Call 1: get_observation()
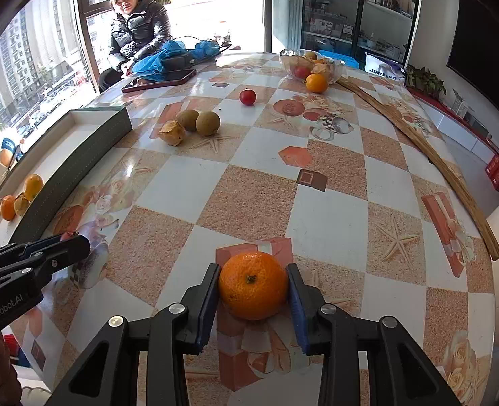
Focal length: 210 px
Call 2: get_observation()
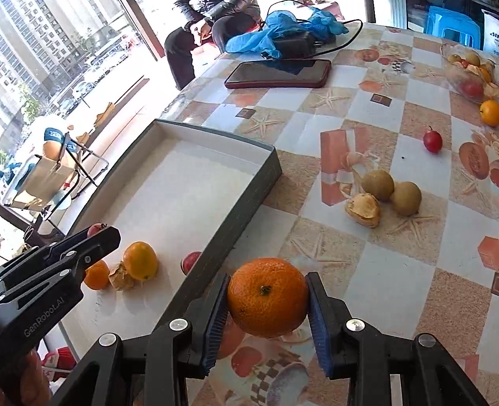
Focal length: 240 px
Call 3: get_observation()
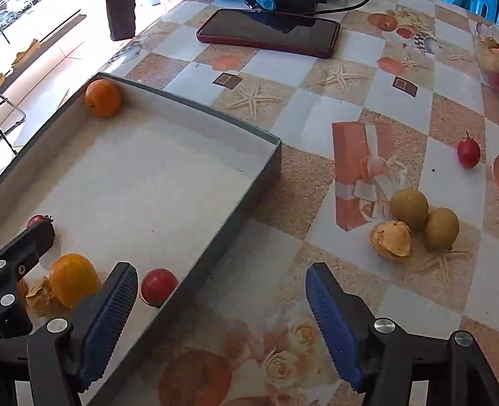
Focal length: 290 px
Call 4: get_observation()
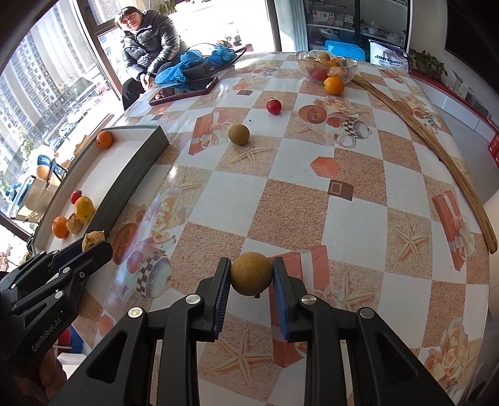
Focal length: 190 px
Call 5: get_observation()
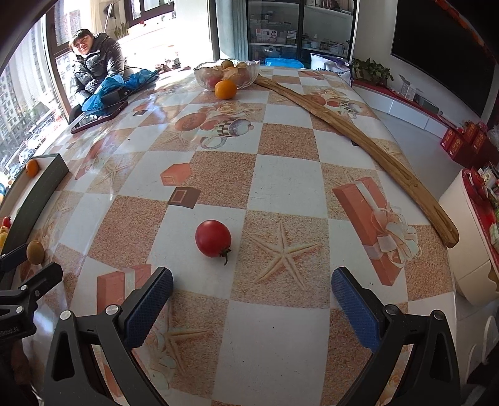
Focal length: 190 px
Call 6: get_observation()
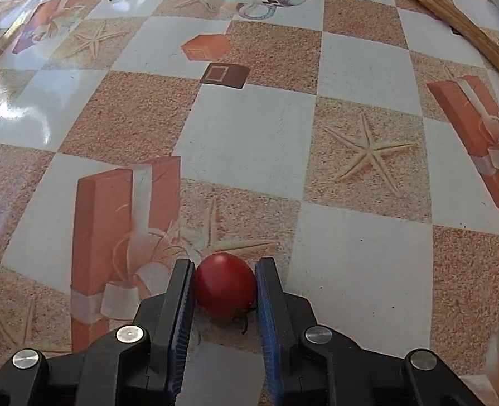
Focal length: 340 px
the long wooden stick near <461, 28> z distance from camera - 20.6 centimeters
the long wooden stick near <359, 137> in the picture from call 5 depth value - 18.3 centimeters
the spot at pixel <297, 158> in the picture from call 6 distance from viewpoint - 15.7 centimeters
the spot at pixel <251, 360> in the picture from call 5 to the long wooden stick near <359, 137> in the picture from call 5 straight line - 23.1 centimeters
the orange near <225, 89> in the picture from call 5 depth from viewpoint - 24.8 centimeters
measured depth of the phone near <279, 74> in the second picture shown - 32.6 centimeters
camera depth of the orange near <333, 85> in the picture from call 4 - 24.2 centimeters
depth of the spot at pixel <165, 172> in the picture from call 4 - 22.4 centimeters
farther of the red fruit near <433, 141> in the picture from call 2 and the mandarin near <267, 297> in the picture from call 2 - the red fruit
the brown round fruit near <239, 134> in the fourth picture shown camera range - 20.8 centimeters
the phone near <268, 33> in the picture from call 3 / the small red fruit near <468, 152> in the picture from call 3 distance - 23.7 centimeters
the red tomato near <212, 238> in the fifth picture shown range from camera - 11.0 centimeters
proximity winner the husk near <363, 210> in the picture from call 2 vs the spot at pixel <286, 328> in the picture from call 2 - the spot at pixel <286, 328> in the picture from call 2
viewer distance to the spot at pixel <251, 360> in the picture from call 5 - 8.4 centimeters
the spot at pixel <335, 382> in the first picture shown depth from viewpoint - 3.7 centimeters
